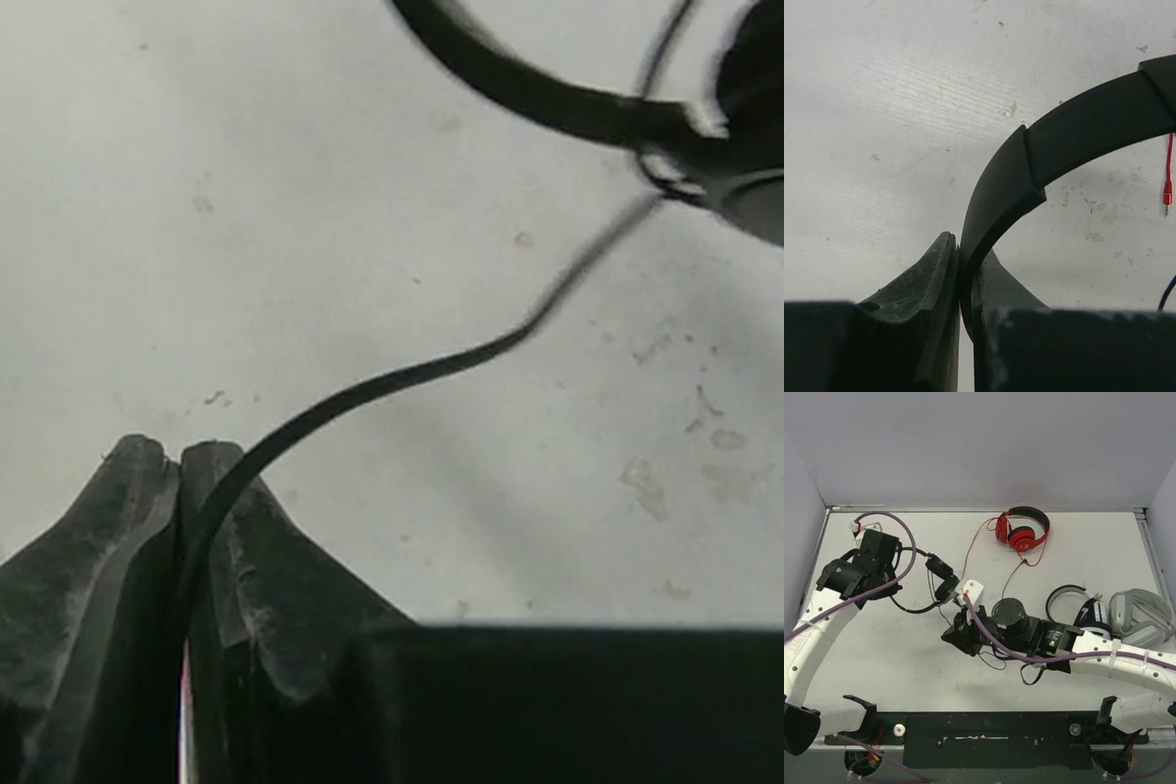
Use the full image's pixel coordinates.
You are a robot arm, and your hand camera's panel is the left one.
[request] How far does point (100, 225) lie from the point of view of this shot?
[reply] Roughly 42.1 centimetres from the viewpoint.
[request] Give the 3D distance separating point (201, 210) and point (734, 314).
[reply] That's roughly 20.3 centimetres.
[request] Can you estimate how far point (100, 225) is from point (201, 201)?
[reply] My estimate is 4.4 centimetres.
